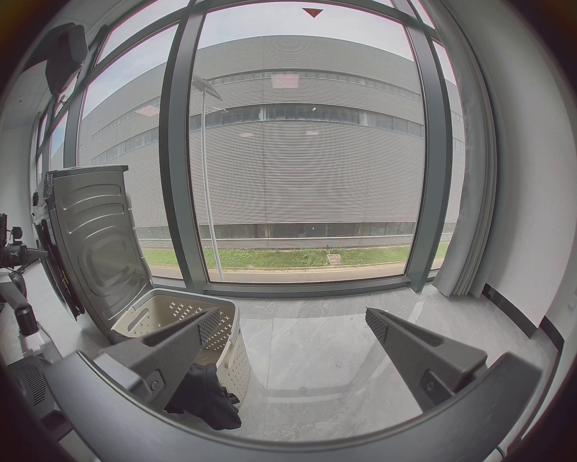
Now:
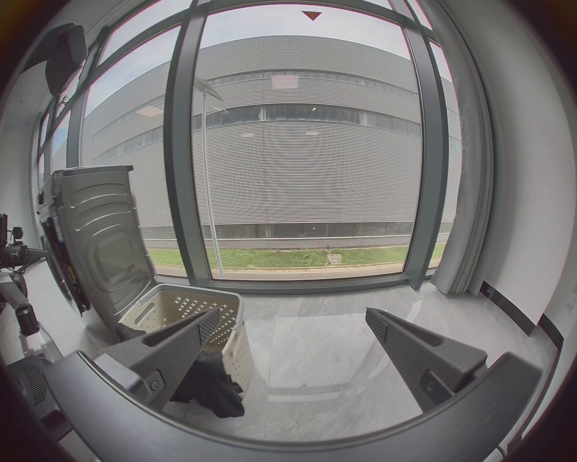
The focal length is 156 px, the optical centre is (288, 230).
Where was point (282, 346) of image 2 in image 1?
[280, 351]
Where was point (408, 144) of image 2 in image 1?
[409, 144]
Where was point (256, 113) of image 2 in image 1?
[256, 113]
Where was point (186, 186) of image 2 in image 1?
[182, 187]
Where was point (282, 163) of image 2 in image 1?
[281, 162]
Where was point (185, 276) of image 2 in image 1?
[181, 278]
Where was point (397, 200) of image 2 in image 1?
[398, 201]
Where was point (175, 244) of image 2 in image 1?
[172, 244]
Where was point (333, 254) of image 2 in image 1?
[332, 253]
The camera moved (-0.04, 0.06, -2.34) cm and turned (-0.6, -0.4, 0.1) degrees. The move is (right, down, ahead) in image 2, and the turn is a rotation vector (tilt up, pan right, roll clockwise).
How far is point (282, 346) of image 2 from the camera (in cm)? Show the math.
Match in image 1: (280, 351)
Lens distortion: too large to triangulate
Estimated depth: about 60.3 cm
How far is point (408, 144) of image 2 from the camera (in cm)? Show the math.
Match in image 1: (409, 144)
Lens distortion: too large to triangulate
Estimated depth: about 72.8 cm
